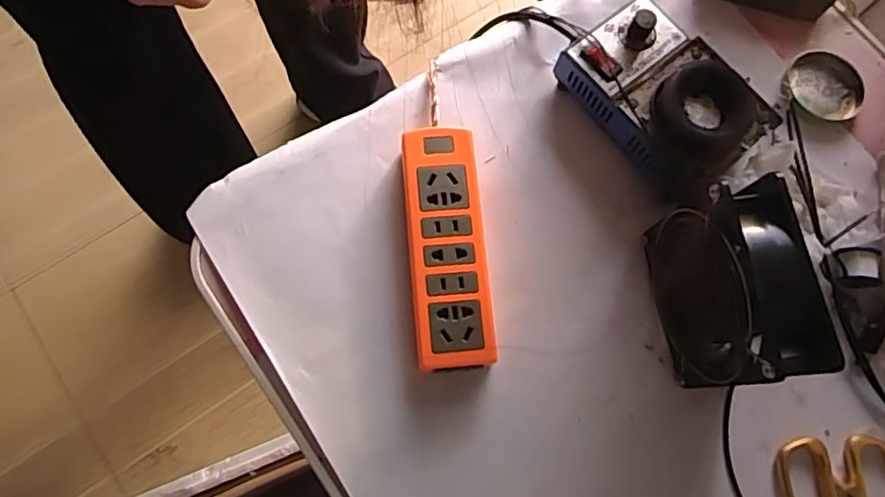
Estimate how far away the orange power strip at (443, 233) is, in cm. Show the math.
Edge pixels: (436, 126), (458, 367)
Real span ≈ 17.9 cm
Span in pixels = √((458 - 436)² + (367 - 126)²) = 242 px
Focal length ≈ 570 px
Depth = focal length × real span / span in pixels = 570 × 17.9 / 242 = 42.2 cm
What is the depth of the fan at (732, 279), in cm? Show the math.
Edge pixels: (723, 185), (778, 382)
Real span ≈ 13.5 cm
Span in pixels = √((778 - 723)² + (382 - 185)²) = 205 px
Depth = focal length × real span / span in pixels = 570 × 13.5 / 205 = 37.5 cm
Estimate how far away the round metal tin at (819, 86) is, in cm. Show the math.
Edge pixels: (782, 86), (864, 86)
Real span ≈ 7.0 cm
Span in pixels = 864 - 782 = 82 px
Depth = focal length × real span / span in pixels = 570 × 7.0 / 82 = 48.7 cm
